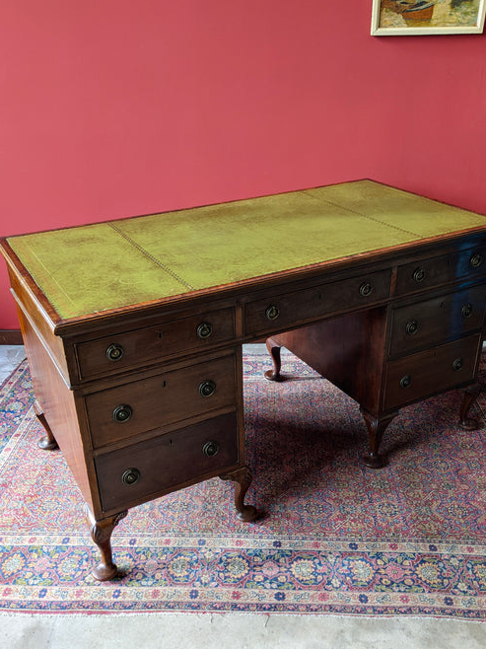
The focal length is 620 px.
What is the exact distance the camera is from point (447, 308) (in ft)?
8.21

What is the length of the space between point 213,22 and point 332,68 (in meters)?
0.63

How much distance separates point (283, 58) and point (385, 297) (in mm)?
1499

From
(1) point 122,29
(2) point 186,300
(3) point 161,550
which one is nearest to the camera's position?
(2) point 186,300

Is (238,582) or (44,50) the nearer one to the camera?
(238,582)

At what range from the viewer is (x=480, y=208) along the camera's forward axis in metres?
3.41

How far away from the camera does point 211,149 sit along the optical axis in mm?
3281

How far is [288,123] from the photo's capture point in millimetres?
3239

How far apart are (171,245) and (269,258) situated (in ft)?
1.25

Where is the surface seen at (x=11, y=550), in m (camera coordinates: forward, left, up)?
(2.27, 0.85, -0.83)

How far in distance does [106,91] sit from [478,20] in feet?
6.02

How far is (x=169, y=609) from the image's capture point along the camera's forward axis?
2.03 meters

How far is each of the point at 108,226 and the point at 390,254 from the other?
1.09 m

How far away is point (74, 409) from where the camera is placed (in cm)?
184

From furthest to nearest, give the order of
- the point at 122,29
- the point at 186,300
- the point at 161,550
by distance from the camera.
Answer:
the point at 122,29
the point at 161,550
the point at 186,300

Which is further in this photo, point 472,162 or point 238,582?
point 472,162

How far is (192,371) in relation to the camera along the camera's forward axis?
2003mm

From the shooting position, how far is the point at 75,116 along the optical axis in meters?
3.17

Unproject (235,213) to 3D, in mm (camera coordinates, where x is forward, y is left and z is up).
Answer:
(2576, 32, 458)

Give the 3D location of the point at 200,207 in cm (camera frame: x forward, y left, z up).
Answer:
(266, 18, 50)

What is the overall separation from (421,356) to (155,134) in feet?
5.78

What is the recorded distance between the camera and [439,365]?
2.63m

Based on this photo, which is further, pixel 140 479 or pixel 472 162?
pixel 472 162
